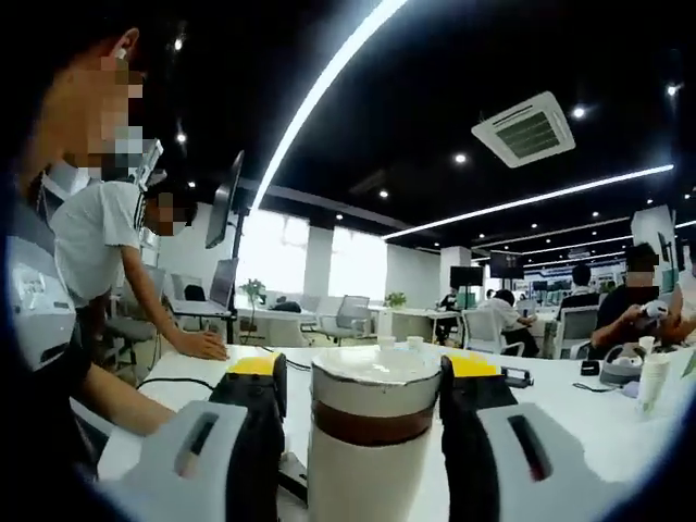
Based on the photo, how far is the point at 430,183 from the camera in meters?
3.53

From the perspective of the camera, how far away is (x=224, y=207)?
2.597ft

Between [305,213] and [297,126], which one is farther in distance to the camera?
[305,213]

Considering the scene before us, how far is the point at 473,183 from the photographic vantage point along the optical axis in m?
3.31

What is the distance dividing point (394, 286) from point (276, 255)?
2858mm

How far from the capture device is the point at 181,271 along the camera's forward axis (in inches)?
130.08

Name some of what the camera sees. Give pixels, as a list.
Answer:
- cup lid [375,364]

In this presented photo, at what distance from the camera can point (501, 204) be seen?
11.061ft

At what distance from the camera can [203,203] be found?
380.3 centimetres

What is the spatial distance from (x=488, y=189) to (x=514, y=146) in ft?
5.08

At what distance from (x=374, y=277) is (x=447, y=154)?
3505mm

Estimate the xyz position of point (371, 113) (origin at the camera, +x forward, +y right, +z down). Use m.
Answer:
(2.250, 0.150, -1.620)

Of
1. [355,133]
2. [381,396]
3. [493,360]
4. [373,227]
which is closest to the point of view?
[381,396]

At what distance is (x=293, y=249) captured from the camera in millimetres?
4810

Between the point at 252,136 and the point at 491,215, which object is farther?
the point at 491,215

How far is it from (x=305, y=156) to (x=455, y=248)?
4.18m

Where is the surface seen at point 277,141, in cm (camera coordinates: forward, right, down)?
(271.4, -109.0, -155.4)

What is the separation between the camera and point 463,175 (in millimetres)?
3164
